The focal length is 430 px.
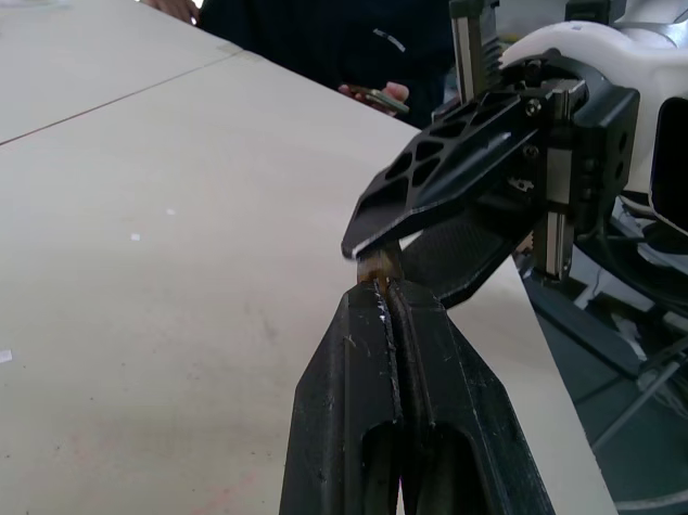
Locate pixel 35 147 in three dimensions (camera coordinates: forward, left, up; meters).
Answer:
(0.259, 0.189, 0.067)

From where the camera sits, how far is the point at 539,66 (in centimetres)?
13.1

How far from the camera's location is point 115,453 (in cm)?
14.2

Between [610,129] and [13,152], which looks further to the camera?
[13,152]

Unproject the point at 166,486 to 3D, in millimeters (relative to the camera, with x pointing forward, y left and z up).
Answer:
(140, 59, -76)

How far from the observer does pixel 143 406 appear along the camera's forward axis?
161mm

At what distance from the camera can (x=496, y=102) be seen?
0.425 ft

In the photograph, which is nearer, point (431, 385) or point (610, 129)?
point (431, 385)

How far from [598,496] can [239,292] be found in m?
0.209

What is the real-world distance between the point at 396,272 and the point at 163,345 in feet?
0.413

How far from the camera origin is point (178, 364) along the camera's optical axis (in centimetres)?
18.2

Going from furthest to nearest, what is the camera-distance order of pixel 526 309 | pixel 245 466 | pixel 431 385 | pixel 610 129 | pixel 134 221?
pixel 526 309 → pixel 134 221 → pixel 245 466 → pixel 610 129 → pixel 431 385

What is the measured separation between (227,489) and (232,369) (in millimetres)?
54

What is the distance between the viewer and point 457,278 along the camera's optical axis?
125 mm

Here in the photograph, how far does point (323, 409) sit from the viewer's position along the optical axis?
0.197 feet

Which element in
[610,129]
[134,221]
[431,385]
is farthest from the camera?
[134,221]

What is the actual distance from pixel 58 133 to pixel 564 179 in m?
0.304

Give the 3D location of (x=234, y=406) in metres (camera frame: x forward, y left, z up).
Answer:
(0.175, 0.045, -0.061)

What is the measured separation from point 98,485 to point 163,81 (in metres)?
0.391

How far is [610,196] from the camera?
0.133m

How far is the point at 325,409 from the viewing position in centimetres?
6.0

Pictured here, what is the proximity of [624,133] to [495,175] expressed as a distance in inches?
1.80

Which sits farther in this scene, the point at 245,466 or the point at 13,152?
the point at 13,152
